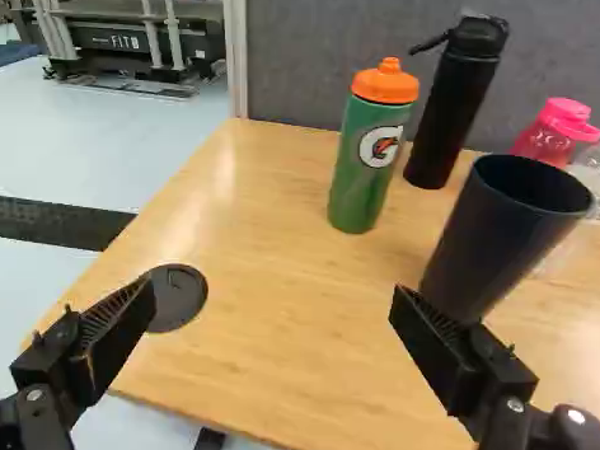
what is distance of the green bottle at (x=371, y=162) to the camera 364 mm.
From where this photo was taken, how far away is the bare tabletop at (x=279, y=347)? 307 mm.
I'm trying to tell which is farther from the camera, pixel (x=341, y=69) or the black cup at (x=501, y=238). Pixel (x=341, y=69).
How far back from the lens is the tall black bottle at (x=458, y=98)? 450 mm.
